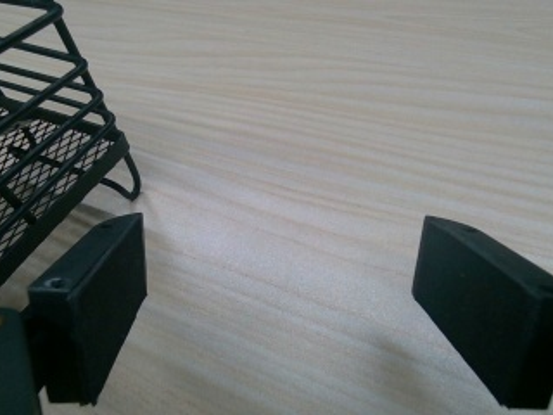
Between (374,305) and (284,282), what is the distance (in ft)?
0.099

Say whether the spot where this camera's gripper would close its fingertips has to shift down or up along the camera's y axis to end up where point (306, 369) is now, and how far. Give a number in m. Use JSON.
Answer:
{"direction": "down", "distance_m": 0.042}

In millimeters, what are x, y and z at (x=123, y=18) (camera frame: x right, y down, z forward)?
(-112, -139, 265)

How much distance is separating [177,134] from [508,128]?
150 millimetres

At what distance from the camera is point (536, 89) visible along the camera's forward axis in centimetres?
18.9

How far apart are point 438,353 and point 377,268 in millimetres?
31

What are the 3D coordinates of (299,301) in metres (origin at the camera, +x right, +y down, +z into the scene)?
(0.008, 0.032, 0.127)

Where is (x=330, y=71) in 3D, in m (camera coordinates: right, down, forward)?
(0.029, -0.074, 0.207)

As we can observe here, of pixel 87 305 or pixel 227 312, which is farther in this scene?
pixel 227 312

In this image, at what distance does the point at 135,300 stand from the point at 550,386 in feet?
0.262

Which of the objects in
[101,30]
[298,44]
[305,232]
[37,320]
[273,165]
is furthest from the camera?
[101,30]

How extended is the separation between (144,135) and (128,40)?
104 millimetres

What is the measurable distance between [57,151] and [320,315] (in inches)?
5.25

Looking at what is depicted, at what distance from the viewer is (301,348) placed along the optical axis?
4.63 inches

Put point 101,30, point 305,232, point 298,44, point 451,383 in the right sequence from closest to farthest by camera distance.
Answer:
point 451,383 → point 305,232 → point 298,44 → point 101,30

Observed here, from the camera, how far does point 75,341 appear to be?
5.9cm

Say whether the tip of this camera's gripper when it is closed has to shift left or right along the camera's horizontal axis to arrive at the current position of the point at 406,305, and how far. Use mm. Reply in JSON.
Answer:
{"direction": "right", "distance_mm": 43}

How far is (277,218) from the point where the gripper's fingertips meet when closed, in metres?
0.036

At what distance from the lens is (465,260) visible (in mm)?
79

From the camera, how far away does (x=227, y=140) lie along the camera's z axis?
0.578ft

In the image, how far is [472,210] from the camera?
148 mm

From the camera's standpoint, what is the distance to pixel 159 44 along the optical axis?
0.778 feet

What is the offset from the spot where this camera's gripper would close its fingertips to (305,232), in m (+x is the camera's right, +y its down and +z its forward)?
(0.012, 0.003, 0.031)

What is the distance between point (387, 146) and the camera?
17.0 centimetres

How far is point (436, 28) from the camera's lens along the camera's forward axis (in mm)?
229

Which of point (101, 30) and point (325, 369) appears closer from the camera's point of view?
point (325, 369)
